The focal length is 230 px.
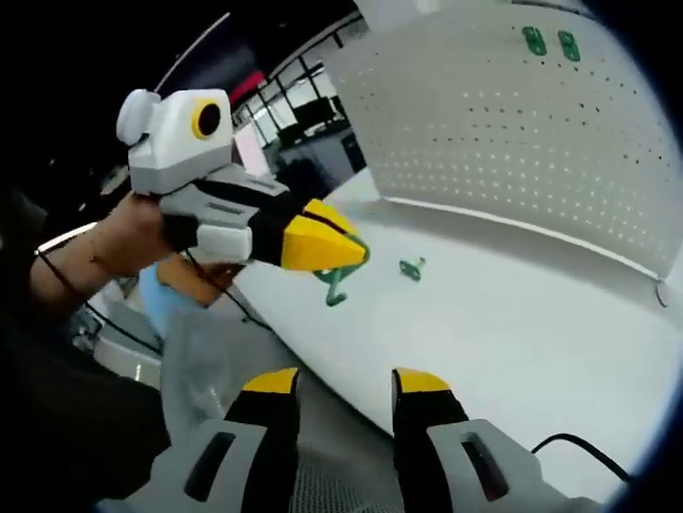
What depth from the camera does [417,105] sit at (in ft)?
0.97

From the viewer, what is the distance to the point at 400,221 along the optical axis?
1.501ft

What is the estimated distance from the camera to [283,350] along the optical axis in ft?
1.13

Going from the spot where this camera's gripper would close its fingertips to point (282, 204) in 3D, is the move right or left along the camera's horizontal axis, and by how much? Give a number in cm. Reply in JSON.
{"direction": "left", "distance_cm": 5.2}

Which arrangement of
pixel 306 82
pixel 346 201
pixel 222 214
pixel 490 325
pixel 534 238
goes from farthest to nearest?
pixel 306 82 > pixel 346 201 > pixel 534 238 > pixel 490 325 > pixel 222 214

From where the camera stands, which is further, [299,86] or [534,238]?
[299,86]

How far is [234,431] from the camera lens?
4.8 centimetres

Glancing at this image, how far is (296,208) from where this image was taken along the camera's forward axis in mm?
137

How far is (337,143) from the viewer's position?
84.90 inches

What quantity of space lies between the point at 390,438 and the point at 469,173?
40.9 cm

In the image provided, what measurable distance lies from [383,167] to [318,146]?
7.178 feet

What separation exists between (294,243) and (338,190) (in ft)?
2.07

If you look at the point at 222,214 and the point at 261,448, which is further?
the point at 222,214

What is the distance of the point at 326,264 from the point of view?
126mm

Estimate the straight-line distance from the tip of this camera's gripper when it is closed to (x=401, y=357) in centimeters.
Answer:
15.2

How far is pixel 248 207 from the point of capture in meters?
0.12

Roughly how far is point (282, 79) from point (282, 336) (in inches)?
220.07

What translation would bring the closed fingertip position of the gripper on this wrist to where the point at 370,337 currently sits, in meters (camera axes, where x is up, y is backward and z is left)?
(-0.043, -0.168, -0.023)

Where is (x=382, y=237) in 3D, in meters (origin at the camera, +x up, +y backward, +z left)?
(0.053, -0.442, -0.073)

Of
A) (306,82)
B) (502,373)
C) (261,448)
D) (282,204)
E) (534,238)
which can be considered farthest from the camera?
(306,82)

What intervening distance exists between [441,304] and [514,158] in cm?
25.3

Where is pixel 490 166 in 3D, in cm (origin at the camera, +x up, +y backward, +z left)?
(16.0, -28.7, -23.5)

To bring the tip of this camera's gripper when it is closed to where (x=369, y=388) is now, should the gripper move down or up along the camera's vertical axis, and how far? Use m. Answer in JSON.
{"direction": "down", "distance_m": 0.093}

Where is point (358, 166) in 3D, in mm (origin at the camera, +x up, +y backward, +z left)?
(1112, -2383, -139)

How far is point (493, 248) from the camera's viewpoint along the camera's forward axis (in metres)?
0.31

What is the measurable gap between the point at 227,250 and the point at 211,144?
3.13 inches

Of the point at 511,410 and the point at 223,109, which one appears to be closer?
the point at 223,109
